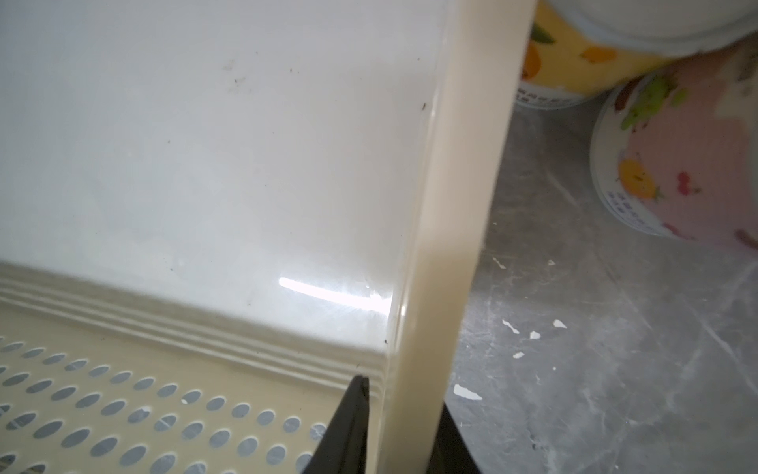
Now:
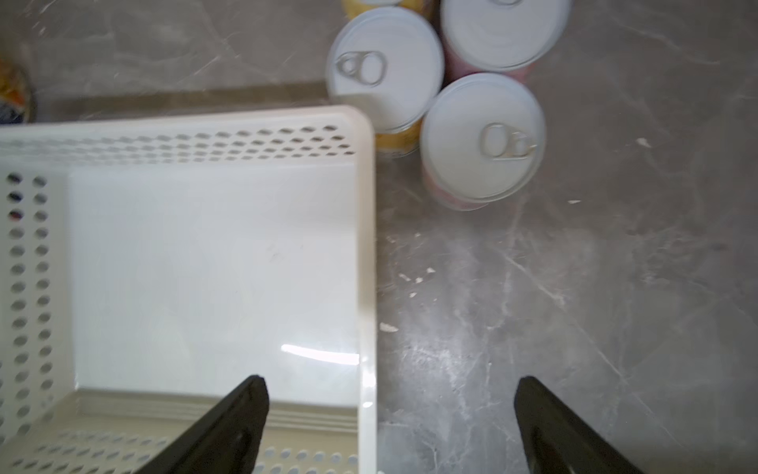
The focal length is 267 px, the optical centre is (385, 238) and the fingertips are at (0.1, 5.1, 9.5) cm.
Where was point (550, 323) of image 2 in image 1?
[741, 434]
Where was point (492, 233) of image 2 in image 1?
[695, 283]
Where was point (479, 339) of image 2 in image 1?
[610, 434]
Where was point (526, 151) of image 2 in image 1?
out of view
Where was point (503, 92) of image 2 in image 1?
out of view
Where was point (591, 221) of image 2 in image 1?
out of view
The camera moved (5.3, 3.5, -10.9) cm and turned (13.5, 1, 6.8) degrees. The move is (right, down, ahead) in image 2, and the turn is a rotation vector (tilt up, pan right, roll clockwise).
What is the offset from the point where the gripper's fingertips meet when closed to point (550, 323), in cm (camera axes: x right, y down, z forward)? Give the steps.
Match in image 1: (741, 434)
Lens distortion: small
Corrected for the turn = (741, 434) rotated by (-13.5, -1, -6.8) degrees = (831, 488)
Disparity in x = 831 - 550 = 281 px
Pixels from centre = 831 - 385 = 446 px
Depth = (focal length * move right - pixels from centre * move ahead) / disparity = (267 * 5.3 - 446 * (-10.9)) / 281 = (1415.1 - (-4861.4)) / 281 = 6276.5 / 281 = 22.3 cm
Right of the camera: about 13.8 cm
Down from the camera: about 6.6 cm
Offset = (right, down, depth) - fingertips = (13.8, 6.6, 22.3) - (0.1, 5.1, 9.5) = (13.7, 1.5, 12.8) cm
Would closing now pinch that exact spot? no
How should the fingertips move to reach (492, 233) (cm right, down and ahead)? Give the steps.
Match in image 1: (695, 283)
Lens distortion: small
Corrected for the turn = (695, 283) rotated by (-13.5, -1, -6.8) degrees = (707, 310)
Disparity in x = 707 - 492 = 215 px
Pixels from centre = 707 - 385 = 322 px
Depth = (focal length * move right - pixels from centre * move ahead) / disparity = (267 * 5.3 - 322 * (-10.9)) / 215 = (1415.1 - (-3509.8)) / 215 = 4924.9 / 215 = 22.9 cm
Right of the camera = (x - centre x) * depth / focal length = (492 - 385) * 22.9 / 267 = 9.2 cm
Down from the camera = (y - centre y) * depth / focal length = (233 - 238) * 22.9 / 267 = -0.4 cm
Offset = (right, down, depth) - fingertips = (9.2, -0.4, 22.9) - (0.1, 5.1, 9.5) = (9.1, -5.5, 13.4) cm
Would closing now pinch that exact spot? no
